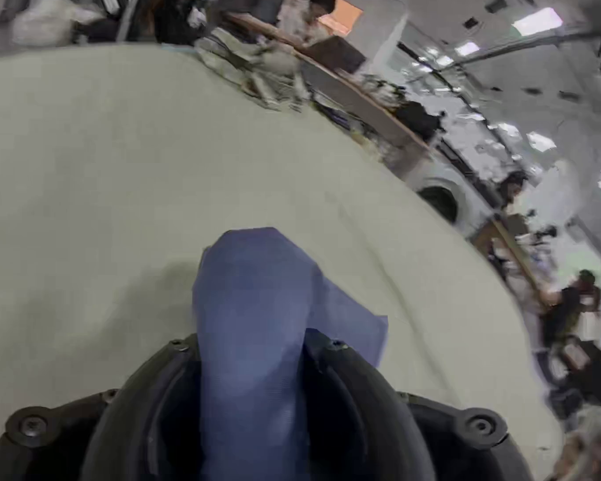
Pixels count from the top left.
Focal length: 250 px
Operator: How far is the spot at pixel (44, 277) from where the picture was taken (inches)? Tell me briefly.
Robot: The camera sees the spot at pixel (44, 277) at a depth of 4.2in.
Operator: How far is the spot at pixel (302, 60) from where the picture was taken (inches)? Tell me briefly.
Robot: The camera sees the spot at pixel (302, 60) at a depth of 43.2in.
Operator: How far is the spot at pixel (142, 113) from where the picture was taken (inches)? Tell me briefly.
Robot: The camera sees the spot at pixel (142, 113) at a depth of 10.6in.
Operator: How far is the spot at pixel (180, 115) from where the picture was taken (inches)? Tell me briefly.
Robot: The camera sees the spot at pixel (180, 115) at a depth of 12.6in.
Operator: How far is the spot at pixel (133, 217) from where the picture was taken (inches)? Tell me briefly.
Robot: The camera sees the spot at pixel (133, 217) at a depth of 7.2in.
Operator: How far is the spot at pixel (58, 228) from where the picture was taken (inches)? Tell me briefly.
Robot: The camera sees the spot at pixel (58, 228) at a depth of 5.1in.
